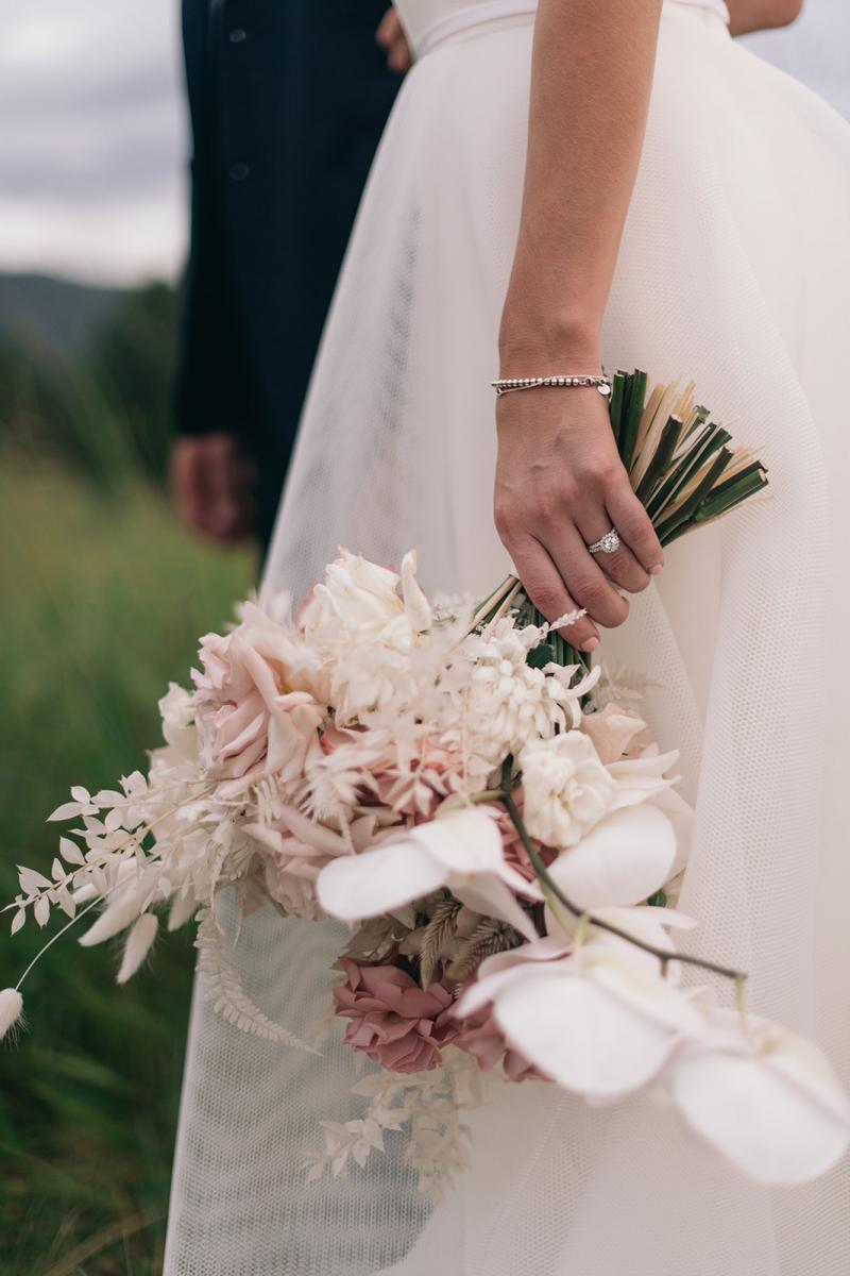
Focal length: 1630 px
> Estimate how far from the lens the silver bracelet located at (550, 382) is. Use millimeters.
922 millimeters.
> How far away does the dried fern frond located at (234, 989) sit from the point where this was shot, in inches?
34.3 inches.
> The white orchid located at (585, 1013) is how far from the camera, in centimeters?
68.1 centimeters.
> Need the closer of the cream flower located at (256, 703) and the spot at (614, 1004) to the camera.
The spot at (614, 1004).
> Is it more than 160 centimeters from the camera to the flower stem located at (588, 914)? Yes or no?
No.
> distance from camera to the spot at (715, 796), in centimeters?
86.8 centimeters.
